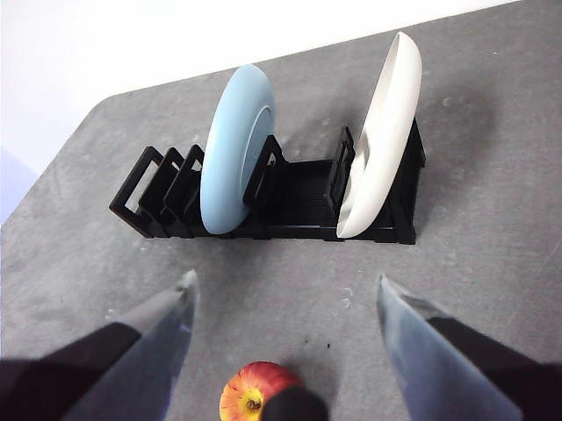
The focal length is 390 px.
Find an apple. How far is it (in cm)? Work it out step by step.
Pixel: (258, 381)
Endpoints: (238, 372), (264, 404)
Size in pixels = sqrt((264 - 238)^2 + (404 - 372)^2) = 41 px
Actual size ≈ 3.5 cm
Distance from the camera = focal length * actual size / size in pixels = 390 * 3.5 / 41 = 33.3 cm
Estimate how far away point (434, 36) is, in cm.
60.2
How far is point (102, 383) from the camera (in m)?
0.074
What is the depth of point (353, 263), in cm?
42.9
